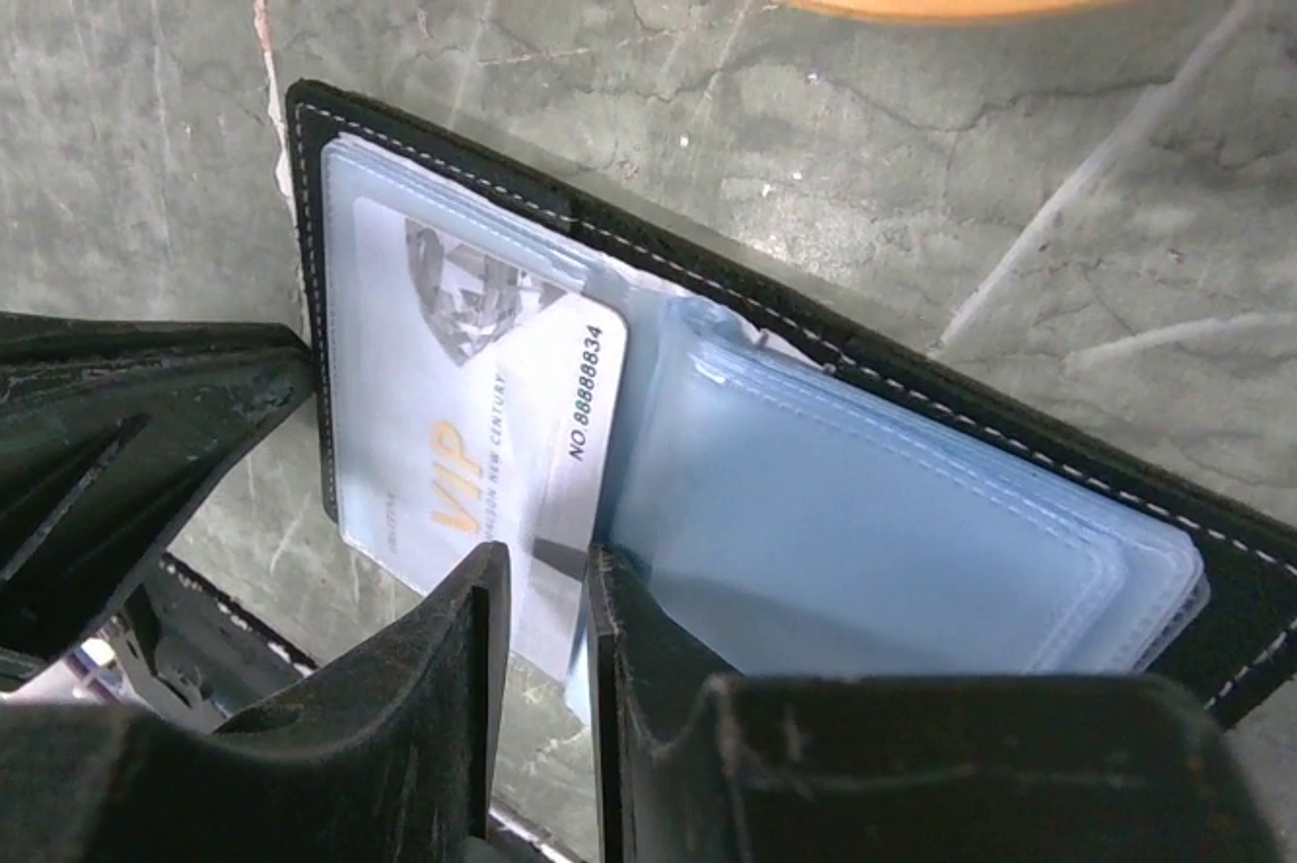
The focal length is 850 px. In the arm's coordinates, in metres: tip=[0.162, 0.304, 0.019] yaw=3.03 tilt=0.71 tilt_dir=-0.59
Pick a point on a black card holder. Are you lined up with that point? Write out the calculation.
Black card holder: pixel (1290, 584)
Where the gripper would land if lowered vertically: (560, 559)
Gap right in the picture ≈ 0.094 m
Gap up in the picture ≈ 0.038 m (as if seen from straight overhead; perspective puts the point's pixel below the landing spot)
Picture right, in the arm's axes = (cos(yaw), sin(yaw)) = (cos(3.03), sin(3.03)) = (-0.994, 0.111)
Picture up, in the arm's axes = (-sin(yaw), cos(yaw)) = (-0.111, -0.994)
Move = gap right × picture right + gap up × picture up = 0.094 × (-0.994, 0.111) + 0.038 × (-0.111, -0.994) = (-0.098, -0.027) m
Goal = tip + move = (0.162, 0.304) + (-0.098, -0.027) = (0.064, 0.277) m
Length of the move = √((-0.098)² + (-0.027)²) = 0.102 m
Lined up (within 0.02 m)? 0.102 ≥ 0.02, so no
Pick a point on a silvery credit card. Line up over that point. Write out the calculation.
Silvery credit card: pixel (471, 407)
Where the gripper would land if lowered vertically: (560, 559)
Gap right in the picture ≈ -0.018 m
Gap up in the picture ≈ 0.025 m
Picture right, in the arm's axes = (cos(yaw), sin(yaw)) = (cos(3.03), sin(3.03)) = (-0.994, 0.111)
Picture up, in the arm's axes = (-sin(yaw), cos(yaw)) = (-0.111, -0.994)
Move = gap right × picture right + gap up × picture up = -0.018 × (-0.994, 0.111) + 0.025 × (-0.111, -0.994) = (0.015, -0.027) m
Goal = tip + move = (0.162, 0.304) + (0.015, -0.027) = (0.177, 0.277) m
Length of the move = √(0.015² + (-0.027)²) = 0.031 m
Lined up before moving (within 0.02 m)? 0.031 ≥ 0.02, so no
